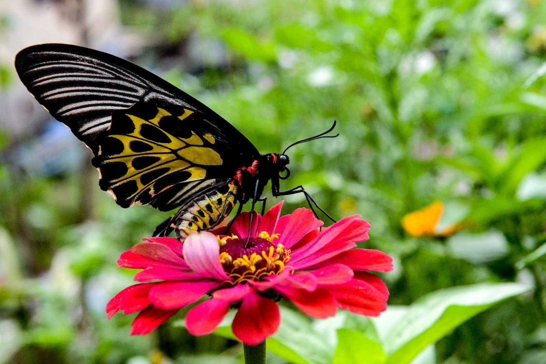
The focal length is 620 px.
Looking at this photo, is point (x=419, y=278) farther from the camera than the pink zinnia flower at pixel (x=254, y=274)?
yes

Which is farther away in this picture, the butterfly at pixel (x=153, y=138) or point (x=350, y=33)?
point (x=350, y=33)

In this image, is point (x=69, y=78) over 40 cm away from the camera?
no

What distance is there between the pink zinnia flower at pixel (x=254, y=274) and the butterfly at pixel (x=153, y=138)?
approx. 6 cm

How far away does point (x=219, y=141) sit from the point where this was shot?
approx. 21 cm

